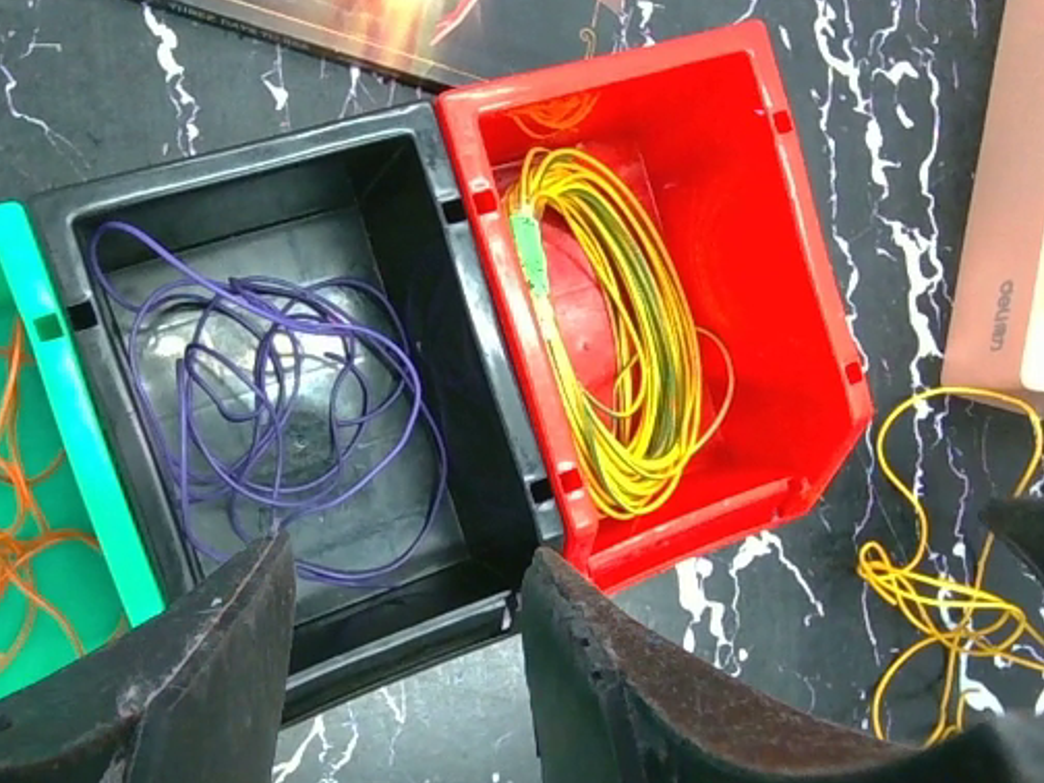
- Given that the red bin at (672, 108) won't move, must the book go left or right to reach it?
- right
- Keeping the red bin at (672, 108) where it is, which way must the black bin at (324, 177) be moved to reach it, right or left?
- right
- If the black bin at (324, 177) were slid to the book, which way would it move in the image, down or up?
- up
